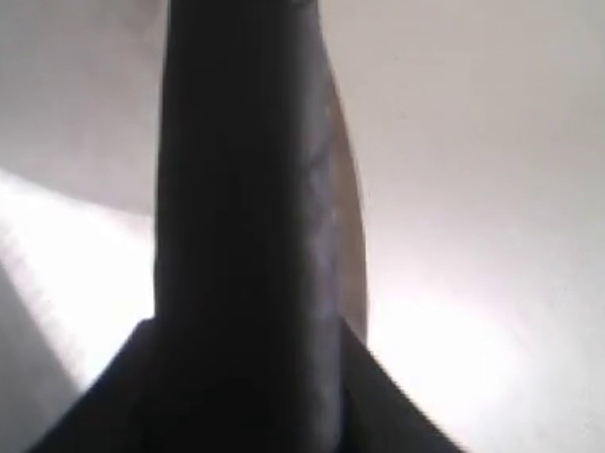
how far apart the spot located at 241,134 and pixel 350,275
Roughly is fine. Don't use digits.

seventeen centimetres

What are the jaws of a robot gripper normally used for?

Grasping and holding objects

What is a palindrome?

A palindrome is a word or phrase that reads the same forwards and backwards.

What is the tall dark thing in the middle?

Unclear; a blurry, dark upright shape

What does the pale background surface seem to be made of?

It's too blurry and overexposed to tell what it is made of.

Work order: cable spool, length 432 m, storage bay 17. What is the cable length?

432 m

